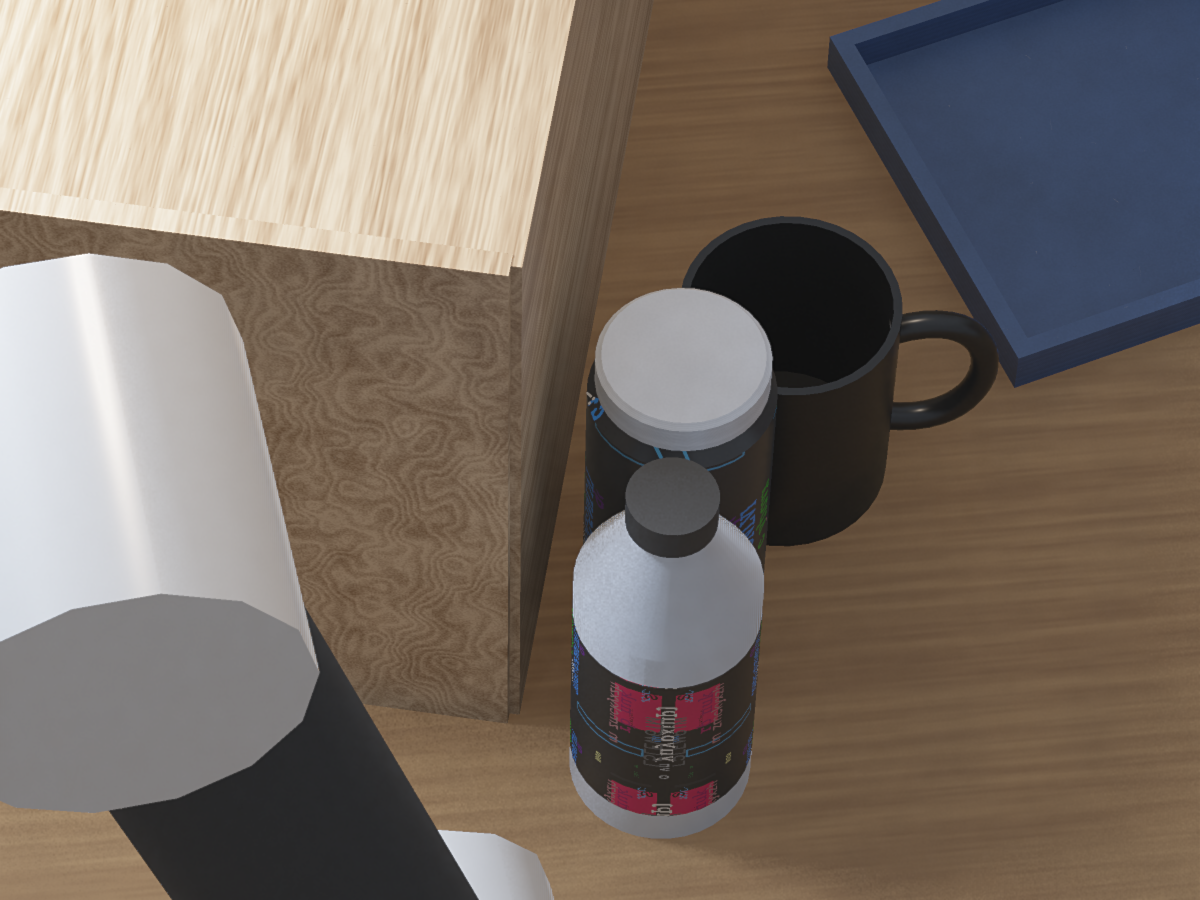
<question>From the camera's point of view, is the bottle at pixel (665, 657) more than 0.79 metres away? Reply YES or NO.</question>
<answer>YES</answer>
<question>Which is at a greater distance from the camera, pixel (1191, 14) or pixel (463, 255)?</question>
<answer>pixel (1191, 14)</answer>
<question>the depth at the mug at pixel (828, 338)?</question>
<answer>roughly 1.80 metres</answer>
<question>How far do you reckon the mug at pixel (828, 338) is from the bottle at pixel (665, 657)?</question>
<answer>roughly 0.21 metres</answer>
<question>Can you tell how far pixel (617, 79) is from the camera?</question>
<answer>roughly 1.81 metres</answer>
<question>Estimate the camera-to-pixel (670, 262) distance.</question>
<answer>roughly 1.86 metres</answer>
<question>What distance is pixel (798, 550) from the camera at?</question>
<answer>roughly 1.79 metres</answer>
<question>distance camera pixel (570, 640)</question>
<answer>roughly 1.77 metres</answer>
